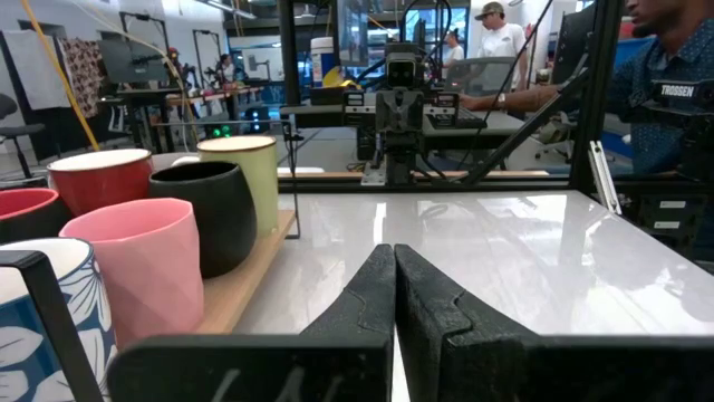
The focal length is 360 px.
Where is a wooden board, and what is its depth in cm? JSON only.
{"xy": [229, 289], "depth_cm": 35.5}
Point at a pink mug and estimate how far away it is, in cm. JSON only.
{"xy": [152, 232], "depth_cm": 25.1}
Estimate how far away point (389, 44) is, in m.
0.611
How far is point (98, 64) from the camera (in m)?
3.574
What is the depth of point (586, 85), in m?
0.662
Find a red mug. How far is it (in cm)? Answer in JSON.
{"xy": [100, 179], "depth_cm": 35.7}
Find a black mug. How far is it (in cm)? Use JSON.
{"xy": [206, 183], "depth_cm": 34.2}
